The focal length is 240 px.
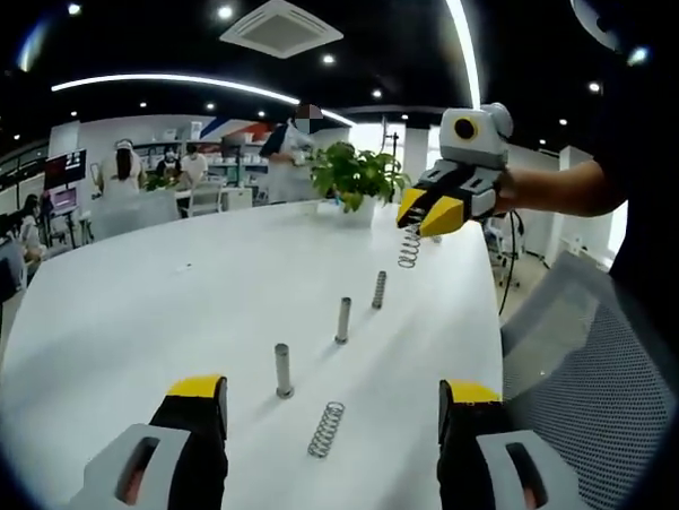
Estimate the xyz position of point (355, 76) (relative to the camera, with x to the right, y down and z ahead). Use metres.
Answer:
(0.281, -3.257, 3.456)

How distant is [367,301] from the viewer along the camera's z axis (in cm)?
37.6

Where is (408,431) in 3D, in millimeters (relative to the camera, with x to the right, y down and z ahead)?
(59, 148, 156)

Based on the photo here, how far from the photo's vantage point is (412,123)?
189.34 inches

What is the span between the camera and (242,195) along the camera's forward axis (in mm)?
3074

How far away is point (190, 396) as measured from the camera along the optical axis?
2.85 inches

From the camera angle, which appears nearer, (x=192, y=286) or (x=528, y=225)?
(x=192, y=286)

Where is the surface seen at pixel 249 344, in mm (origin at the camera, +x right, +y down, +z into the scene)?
(-105, 102, 250)

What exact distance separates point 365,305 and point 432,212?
21.2cm

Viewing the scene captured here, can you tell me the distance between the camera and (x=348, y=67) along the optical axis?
317.1 cm

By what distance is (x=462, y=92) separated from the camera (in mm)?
3155

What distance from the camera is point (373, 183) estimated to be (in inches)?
34.48

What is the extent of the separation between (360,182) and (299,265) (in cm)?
49.7

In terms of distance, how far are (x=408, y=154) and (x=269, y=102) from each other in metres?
3.53

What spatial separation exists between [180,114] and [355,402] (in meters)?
5.74

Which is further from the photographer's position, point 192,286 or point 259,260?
point 259,260

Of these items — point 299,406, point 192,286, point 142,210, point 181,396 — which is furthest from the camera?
point 142,210

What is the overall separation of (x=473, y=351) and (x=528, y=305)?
133 millimetres

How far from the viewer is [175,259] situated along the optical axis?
476 millimetres

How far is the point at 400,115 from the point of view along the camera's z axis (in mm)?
4790

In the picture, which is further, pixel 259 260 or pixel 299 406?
pixel 259 260

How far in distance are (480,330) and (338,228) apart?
633 millimetres

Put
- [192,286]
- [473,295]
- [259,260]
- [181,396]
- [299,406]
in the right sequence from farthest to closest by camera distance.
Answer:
1. [259,260]
2. [473,295]
3. [192,286]
4. [299,406]
5. [181,396]
